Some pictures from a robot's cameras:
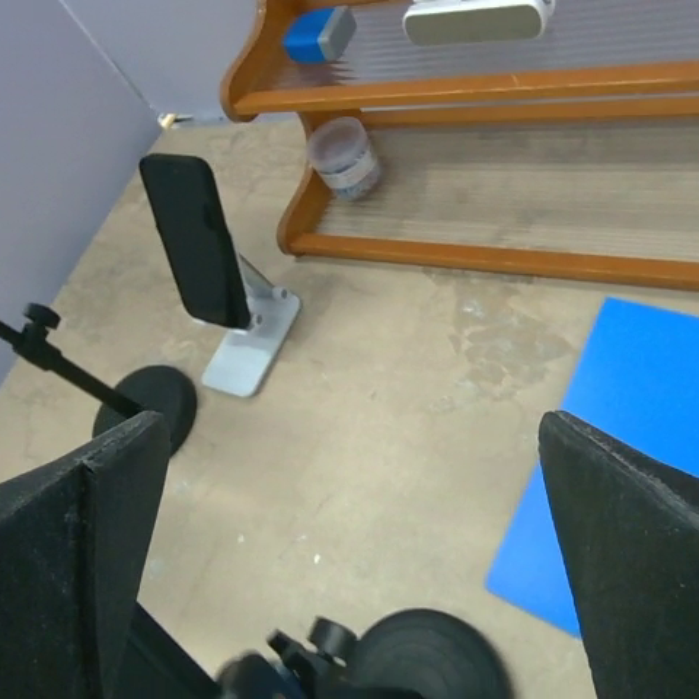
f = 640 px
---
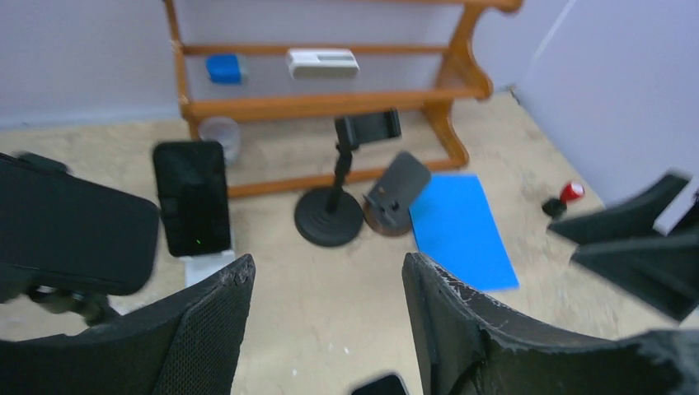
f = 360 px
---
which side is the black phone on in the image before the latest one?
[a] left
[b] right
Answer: [a]
